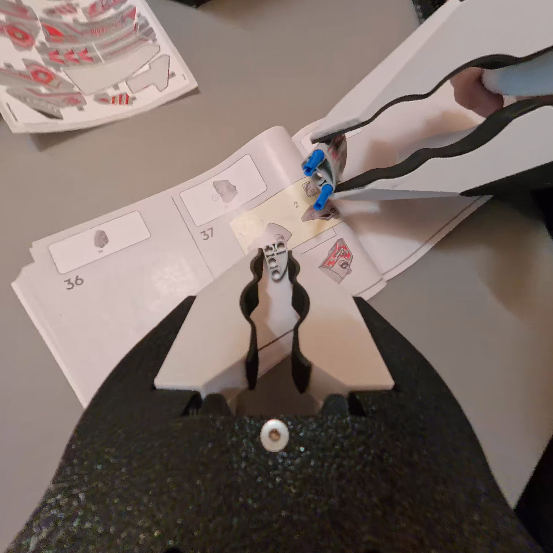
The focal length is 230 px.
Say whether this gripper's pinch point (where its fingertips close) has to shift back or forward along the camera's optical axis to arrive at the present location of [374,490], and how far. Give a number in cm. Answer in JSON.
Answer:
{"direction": "back", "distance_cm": 11.0}

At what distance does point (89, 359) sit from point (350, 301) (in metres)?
0.145

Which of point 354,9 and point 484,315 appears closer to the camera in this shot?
point 484,315

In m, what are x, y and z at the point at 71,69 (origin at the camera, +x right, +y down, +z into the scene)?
(-0.139, -0.140, 0.157)

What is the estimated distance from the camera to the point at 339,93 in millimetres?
194

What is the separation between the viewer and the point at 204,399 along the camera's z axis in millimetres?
62

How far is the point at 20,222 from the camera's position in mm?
138

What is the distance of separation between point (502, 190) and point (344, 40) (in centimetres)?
19.8

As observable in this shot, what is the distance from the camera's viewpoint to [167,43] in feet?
0.551

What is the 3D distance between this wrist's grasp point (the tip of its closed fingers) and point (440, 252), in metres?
0.132

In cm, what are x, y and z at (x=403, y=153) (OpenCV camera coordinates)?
(10.5, -10.3, 19.3)

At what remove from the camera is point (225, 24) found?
18.8 cm

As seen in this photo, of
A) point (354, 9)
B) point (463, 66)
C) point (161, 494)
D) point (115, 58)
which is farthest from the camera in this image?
point (354, 9)

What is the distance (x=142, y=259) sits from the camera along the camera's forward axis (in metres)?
0.145

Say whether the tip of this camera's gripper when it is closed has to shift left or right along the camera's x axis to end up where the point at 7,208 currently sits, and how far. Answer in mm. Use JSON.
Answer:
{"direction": "left", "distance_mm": 160}

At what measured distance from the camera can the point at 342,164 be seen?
13.1 centimetres

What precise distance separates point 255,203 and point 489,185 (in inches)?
4.87

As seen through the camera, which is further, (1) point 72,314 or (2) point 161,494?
(1) point 72,314

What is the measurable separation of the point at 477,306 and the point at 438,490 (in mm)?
186

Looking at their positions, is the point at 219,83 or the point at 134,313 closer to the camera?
the point at 134,313

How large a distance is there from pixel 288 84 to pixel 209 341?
21.1 centimetres

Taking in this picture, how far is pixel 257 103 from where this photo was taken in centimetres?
18.0

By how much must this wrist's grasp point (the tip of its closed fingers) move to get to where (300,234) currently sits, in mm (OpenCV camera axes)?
(16, -14, 3)

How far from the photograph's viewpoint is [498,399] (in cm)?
16.7

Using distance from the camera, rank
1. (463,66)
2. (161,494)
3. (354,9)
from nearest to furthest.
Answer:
1. (161,494)
2. (463,66)
3. (354,9)

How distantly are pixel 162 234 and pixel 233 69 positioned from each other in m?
0.145

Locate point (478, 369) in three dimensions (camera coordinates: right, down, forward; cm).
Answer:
(14.7, 6.7, 16.9)
